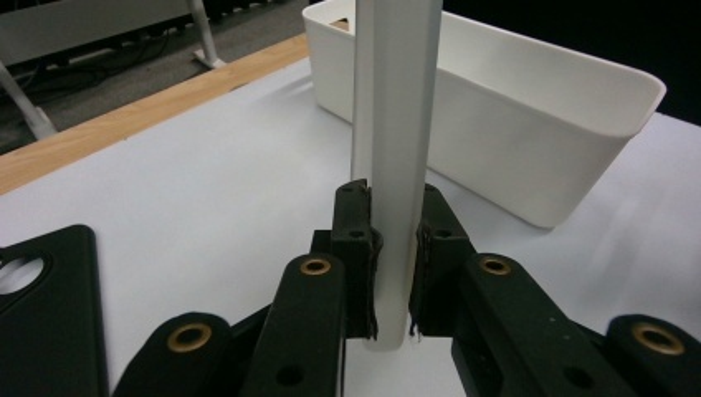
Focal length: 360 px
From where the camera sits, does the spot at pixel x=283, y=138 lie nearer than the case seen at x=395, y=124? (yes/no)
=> No.
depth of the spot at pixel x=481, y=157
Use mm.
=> From where the picture was taken, the spot at pixel x=481, y=157 is about 269mm away.
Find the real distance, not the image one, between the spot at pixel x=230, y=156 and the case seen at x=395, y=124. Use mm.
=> The spot at pixel x=230, y=156 and the case seen at x=395, y=124 sit about 288mm from each other.
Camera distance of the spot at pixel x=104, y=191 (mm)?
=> The camera sees the spot at pixel x=104, y=191 at a depth of 298mm.
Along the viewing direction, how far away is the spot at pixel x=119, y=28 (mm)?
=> The camera sees the spot at pixel x=119, y=28 at a depth of 1434mm.
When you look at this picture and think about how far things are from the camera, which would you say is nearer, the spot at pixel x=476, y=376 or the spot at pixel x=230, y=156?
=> Measured from the camera, the closer of the spot at pixel x=476, y=376 and the spot at pixel x=230, y=156 is the spot at pixel x=476, y=376.
